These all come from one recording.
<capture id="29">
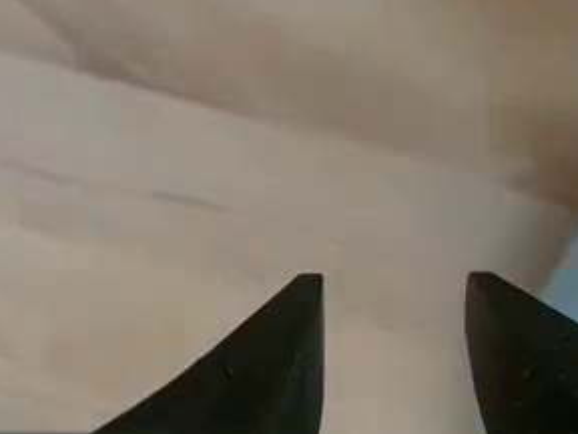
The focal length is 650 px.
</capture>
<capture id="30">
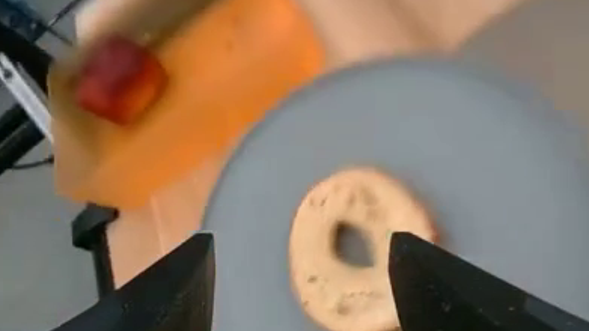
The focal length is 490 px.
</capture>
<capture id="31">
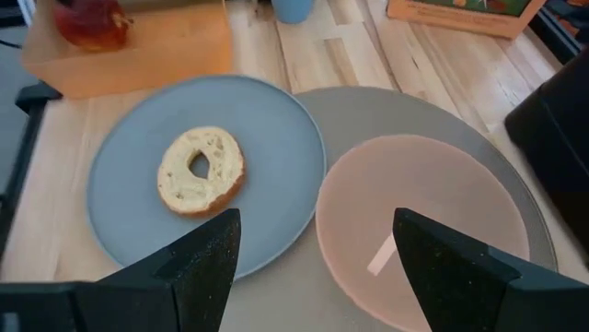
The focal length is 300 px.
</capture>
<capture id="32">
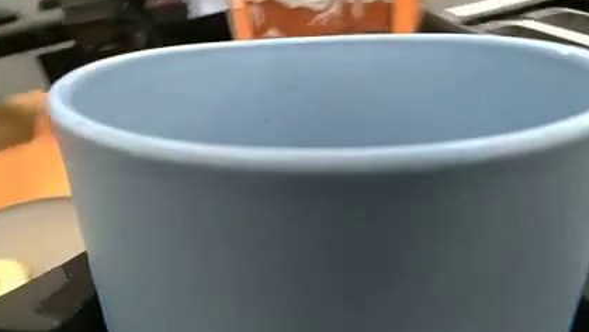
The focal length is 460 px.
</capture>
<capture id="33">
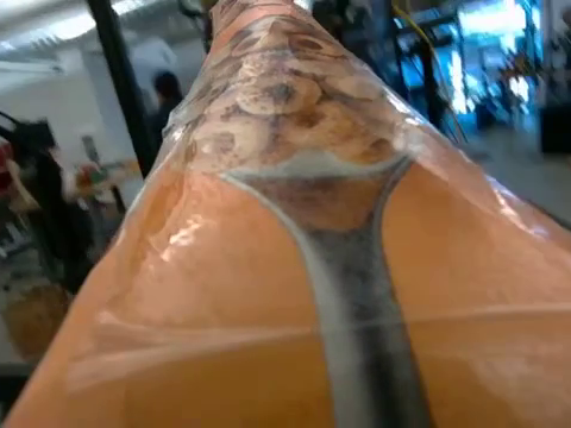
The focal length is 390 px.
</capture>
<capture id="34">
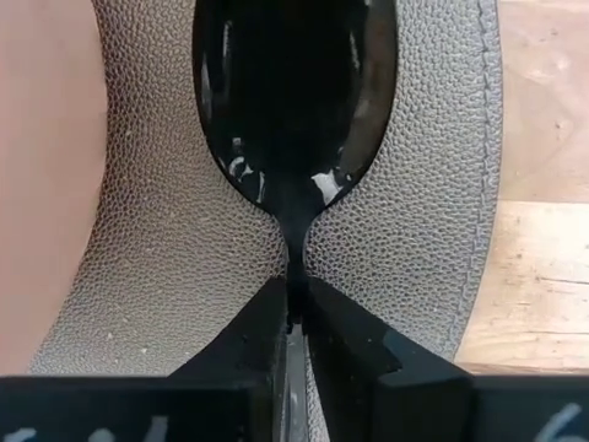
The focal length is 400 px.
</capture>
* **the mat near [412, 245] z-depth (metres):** 0.11
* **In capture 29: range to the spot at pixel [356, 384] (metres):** 0.17
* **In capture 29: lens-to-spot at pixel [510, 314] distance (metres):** 0.09
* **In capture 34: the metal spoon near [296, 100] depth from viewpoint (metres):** 0.10
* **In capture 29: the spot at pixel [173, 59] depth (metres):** 0.15
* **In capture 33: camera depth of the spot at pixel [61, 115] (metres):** 4.23
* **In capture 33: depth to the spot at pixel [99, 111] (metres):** 4.27
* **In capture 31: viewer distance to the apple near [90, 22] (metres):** 0.39
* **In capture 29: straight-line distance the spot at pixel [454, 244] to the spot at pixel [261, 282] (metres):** 0.05
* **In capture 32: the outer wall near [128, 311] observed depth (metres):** 0.06
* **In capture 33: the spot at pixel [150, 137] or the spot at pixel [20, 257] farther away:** spot at pixel [20, 257]
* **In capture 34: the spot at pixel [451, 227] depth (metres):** 0.11
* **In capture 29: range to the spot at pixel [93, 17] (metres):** 0.15
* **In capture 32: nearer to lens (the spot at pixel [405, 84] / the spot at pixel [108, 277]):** spot at pixel [108, 277]
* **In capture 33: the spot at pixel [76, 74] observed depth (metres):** 4.16
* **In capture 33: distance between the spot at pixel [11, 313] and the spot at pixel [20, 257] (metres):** 1.09
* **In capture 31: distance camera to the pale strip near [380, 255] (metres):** 0.30
